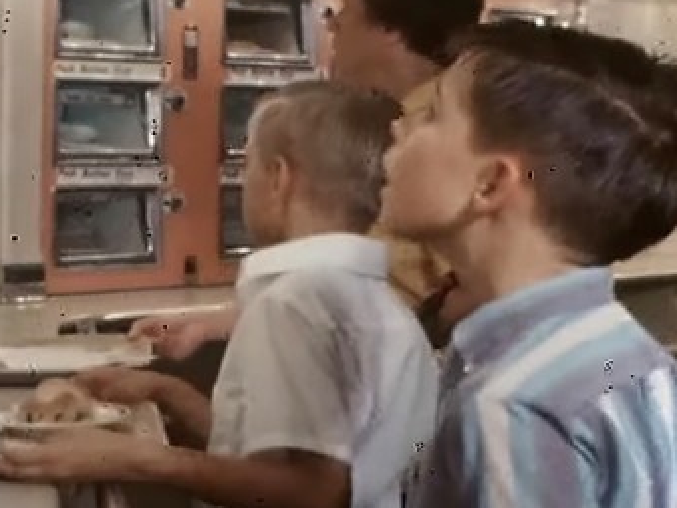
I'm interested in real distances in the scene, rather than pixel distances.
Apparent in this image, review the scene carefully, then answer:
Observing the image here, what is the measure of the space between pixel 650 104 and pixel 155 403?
1.27 meters

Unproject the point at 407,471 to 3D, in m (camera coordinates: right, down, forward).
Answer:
(0.08, 0.26, 2.07)

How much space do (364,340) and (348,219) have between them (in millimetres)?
173

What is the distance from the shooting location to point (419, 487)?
1353 millimetres

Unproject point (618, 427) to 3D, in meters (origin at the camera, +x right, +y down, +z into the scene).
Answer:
(0.20, 0.12, 1.23)

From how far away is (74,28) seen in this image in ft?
13.7

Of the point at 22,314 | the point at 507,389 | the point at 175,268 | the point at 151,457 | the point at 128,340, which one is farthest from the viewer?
the point at 175,268

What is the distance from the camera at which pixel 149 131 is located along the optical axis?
4322 millimetres

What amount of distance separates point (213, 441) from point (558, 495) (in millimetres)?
904

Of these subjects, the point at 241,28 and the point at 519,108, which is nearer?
the point at 519,108

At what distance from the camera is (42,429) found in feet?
6.92

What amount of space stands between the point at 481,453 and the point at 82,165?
306 centimetres

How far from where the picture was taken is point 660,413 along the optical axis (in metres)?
1.26

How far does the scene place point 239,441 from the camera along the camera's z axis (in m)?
1.98

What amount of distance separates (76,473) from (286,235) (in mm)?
414

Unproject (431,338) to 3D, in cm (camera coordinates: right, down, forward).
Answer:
(14, 13, 269)

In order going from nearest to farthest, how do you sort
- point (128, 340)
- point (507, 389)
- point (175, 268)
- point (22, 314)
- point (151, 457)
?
1. point (507, 389)
2. point (151, 457)
3. point (128, 340)
4. point (22, 314)
5. point (175, 268)

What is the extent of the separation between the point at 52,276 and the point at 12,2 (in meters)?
0.68

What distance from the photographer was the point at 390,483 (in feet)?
6.75

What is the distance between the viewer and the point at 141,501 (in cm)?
298

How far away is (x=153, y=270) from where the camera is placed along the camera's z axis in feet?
14.4

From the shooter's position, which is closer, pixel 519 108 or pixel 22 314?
pixel 519 108

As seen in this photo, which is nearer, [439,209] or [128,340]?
[439,209]
